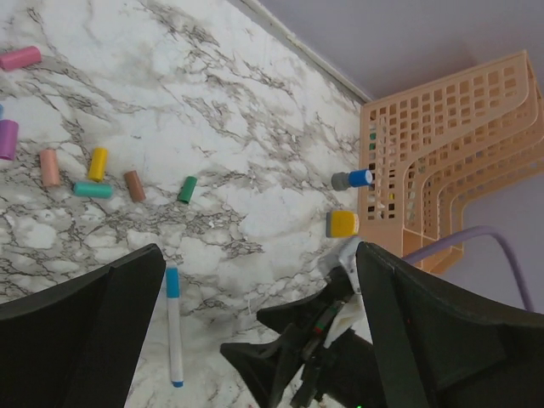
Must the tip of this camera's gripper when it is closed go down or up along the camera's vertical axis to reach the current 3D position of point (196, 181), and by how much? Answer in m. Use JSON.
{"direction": "up", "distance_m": 0.050}

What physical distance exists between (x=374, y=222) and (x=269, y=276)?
24.5 cm

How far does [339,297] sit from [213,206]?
210mm

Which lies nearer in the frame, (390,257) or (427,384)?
(427,384)

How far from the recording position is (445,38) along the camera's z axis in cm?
54.2

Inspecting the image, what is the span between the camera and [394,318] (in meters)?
0.105

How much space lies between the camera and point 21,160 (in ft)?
0.892

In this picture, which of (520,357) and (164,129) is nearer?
(520,357)

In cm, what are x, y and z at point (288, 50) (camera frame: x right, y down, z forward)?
(2.1, -25.2, 52.9)

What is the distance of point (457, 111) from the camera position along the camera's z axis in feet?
1.770

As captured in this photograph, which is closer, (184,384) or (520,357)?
(520,357)

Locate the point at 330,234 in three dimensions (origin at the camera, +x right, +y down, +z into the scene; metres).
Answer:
(0.091, 0.042, 0.551)

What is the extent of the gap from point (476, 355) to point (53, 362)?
90 millimetres

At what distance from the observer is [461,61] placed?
1.947ft

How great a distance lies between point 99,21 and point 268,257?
0.328 meters

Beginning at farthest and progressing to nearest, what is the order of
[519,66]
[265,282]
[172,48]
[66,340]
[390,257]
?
[519,66]
[265,282]
[172,48]
[390,257]
[66,340]

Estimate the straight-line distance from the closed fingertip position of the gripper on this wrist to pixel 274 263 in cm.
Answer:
32.1

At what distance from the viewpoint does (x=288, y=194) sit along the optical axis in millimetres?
500

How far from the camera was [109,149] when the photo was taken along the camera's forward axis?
0.322 meters

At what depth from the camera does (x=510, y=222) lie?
0.748 metres

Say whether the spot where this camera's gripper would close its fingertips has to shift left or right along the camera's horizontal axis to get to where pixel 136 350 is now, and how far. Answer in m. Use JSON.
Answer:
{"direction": "left", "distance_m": 0.043}

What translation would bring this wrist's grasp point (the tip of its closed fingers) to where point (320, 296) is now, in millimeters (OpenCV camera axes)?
(50, 64, 165)

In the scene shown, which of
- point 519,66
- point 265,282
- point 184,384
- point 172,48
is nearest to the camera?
point 184,384

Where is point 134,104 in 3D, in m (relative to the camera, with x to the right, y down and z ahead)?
(-0.146, -0.107, 0.344)

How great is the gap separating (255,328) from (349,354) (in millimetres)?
188

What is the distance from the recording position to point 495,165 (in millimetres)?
686

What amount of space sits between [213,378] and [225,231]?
171mm
